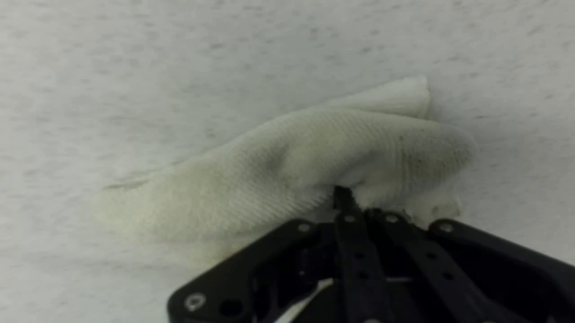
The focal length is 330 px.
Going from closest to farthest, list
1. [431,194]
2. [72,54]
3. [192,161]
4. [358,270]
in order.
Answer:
[358,270] → [72,54] → [192,161] → [431,194]

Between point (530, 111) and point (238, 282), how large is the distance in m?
0.174

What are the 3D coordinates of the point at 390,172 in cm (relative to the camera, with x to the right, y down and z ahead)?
(4.8, 0.5, 15.5)

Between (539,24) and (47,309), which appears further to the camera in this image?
(47,309)

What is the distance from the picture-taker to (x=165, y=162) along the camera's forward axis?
155mm

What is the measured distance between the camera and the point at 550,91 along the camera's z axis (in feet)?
0.557

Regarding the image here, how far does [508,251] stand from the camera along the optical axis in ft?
0.345

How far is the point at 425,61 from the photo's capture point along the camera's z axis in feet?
0.500

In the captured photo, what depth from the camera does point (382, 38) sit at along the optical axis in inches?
5.71

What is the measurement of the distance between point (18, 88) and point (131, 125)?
1.66 inches

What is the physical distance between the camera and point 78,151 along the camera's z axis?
14.5 centimetres

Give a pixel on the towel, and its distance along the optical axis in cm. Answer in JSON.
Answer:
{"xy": [288, 156], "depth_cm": 15.0}

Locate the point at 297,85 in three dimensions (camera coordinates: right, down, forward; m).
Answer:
(0.004, -0.035, 0.149)

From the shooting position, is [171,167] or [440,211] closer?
[171,167]

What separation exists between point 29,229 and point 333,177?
0.483ft

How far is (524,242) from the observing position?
0.729 ft

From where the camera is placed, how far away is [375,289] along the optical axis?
3.26 inches

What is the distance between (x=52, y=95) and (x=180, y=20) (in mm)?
60
